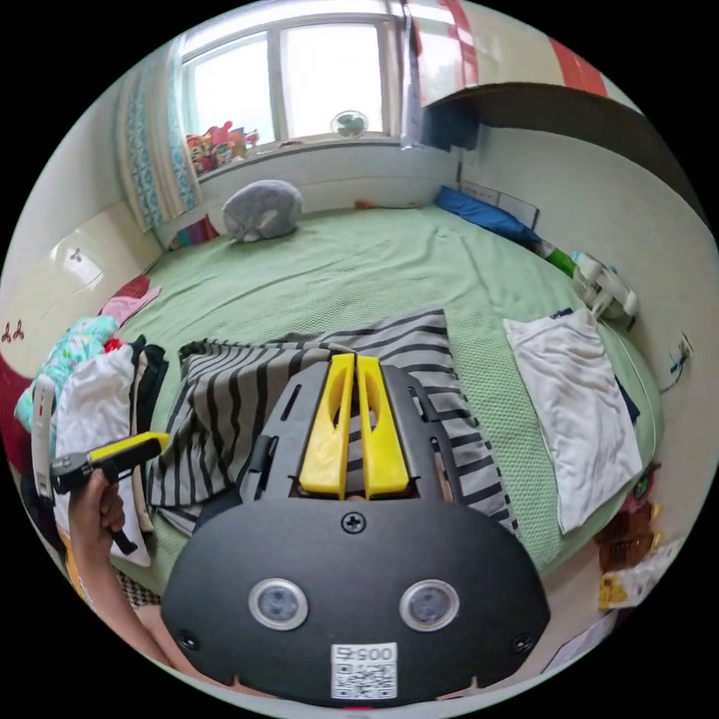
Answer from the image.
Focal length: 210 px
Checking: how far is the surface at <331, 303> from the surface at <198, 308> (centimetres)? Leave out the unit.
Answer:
39.2
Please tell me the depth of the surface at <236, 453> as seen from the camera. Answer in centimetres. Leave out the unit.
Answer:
22.5
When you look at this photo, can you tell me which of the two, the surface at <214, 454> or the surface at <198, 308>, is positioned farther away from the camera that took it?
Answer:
surface at <198, 308>
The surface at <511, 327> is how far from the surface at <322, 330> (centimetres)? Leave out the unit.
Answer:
33.3
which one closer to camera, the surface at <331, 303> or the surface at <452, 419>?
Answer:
surface at <452, 419>
